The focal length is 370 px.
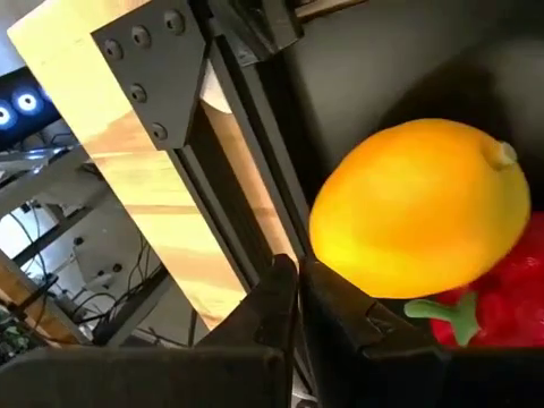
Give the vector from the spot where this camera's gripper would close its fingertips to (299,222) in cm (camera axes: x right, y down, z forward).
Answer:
(0.6, -1.1, 7.2)

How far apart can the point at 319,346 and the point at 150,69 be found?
0.130 m

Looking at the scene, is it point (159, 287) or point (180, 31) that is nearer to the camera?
point (180, 31)

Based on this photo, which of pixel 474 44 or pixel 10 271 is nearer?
pixel 474 44

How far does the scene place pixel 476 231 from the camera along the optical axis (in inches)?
4.21

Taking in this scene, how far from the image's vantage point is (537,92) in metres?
0.115

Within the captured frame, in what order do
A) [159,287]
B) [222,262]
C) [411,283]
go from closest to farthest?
[411,283] → [222,262] → [159,287]

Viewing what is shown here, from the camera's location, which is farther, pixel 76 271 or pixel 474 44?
pixel 76 271

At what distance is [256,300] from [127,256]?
2.636 meters

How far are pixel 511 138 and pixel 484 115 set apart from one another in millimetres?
13

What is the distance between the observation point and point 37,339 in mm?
1071

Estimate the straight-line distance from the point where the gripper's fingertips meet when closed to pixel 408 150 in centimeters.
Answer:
5.0

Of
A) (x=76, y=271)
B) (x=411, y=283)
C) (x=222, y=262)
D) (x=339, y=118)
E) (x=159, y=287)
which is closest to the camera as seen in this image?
(x=411, y=283)

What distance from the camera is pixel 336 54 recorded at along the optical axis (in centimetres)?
13.8

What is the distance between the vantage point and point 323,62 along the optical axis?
0.466 feet

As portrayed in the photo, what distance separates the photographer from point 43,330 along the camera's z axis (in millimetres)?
1057

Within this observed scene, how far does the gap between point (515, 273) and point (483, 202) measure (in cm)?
3.3

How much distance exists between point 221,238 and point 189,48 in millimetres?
114

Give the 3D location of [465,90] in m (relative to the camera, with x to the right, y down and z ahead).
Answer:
(0.065, -0.038, 0.124)

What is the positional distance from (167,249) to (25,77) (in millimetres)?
1721

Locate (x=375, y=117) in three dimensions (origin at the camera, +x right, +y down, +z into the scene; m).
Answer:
(0.041, -0.034, 0.146)

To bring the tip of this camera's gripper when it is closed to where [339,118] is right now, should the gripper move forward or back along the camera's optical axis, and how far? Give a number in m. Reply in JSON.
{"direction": "forward", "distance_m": 0.044}

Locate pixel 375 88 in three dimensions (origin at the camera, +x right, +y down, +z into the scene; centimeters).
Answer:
(3.9, -4.3, 13.9)

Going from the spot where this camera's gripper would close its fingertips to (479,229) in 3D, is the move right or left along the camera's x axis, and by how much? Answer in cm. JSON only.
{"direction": "right", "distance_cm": 5.3}

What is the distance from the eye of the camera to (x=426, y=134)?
113 millimetres

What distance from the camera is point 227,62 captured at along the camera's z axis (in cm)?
13.9

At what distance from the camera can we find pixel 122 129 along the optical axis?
0.232 meters
